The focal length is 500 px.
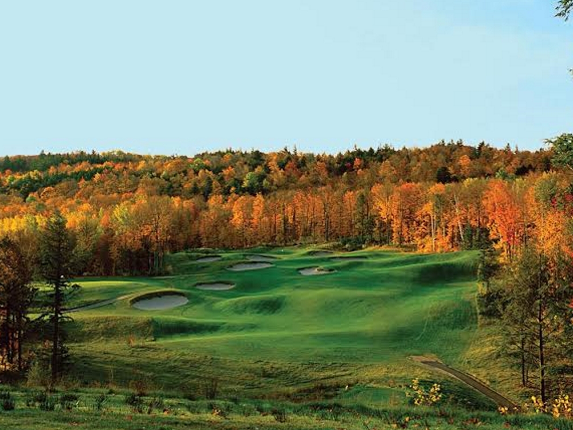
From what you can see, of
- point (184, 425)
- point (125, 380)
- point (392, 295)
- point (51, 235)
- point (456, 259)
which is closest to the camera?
point (184, 425)

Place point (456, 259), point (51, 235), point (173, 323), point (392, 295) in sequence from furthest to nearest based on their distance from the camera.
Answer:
point (456, 259) → point (392, 295) → point (173, 323) → point (51, 235)

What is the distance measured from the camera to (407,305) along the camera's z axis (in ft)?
178

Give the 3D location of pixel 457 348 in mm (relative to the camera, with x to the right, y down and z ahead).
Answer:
(14930, 11666, 43478)

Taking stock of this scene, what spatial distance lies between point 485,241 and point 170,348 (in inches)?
1934

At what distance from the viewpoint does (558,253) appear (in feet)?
149

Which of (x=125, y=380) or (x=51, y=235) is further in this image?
(x=51, y=235)

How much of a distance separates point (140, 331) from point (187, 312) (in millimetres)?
9915

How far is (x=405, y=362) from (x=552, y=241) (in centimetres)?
2886

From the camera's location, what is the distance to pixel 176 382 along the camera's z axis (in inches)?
1340

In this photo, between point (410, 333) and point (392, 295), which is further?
point (392, 295)

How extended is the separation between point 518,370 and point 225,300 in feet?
109

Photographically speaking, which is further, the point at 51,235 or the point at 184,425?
the point at 51,235

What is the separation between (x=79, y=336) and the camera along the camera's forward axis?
45.7 m

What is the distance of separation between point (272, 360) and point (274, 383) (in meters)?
3.76

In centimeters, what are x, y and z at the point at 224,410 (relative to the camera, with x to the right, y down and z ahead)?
(-183, 586, 1520)

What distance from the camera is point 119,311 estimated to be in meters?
55.0

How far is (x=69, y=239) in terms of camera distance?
41.4 metres

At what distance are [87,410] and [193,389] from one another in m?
19.6

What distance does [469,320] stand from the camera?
4887 centimetres

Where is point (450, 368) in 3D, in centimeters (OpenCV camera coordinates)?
(1284, 1202, 3899)

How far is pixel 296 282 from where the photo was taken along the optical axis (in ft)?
224

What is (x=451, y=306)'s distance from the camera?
5153 centimetres
